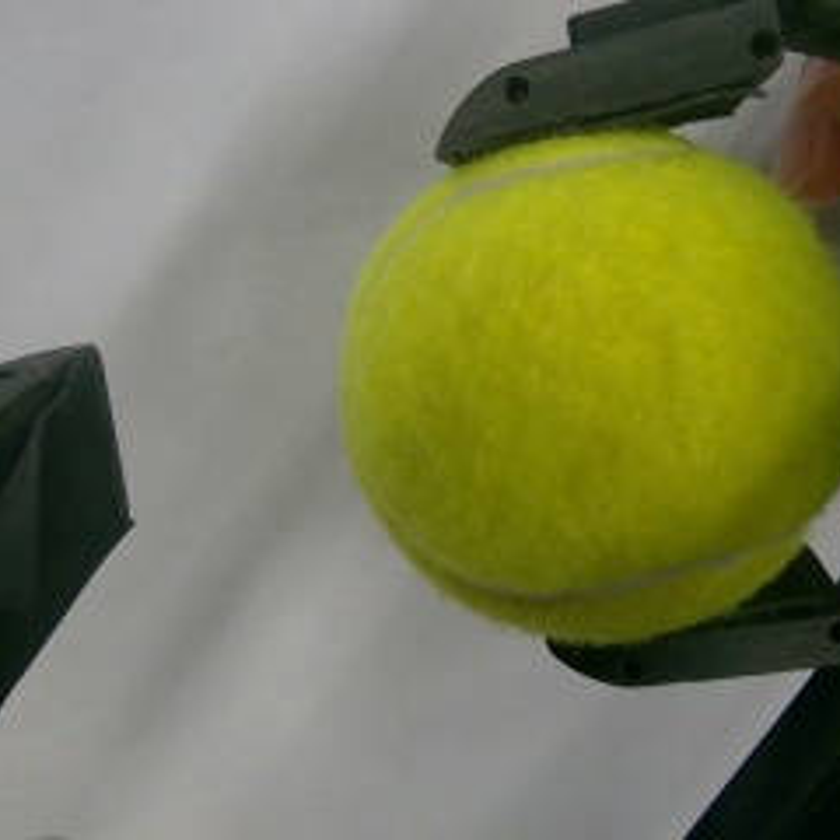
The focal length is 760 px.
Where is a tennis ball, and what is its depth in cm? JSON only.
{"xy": [600, 365], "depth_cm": 6.1}
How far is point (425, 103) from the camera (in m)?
0.160
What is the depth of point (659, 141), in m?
0.069
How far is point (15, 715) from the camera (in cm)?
17.2
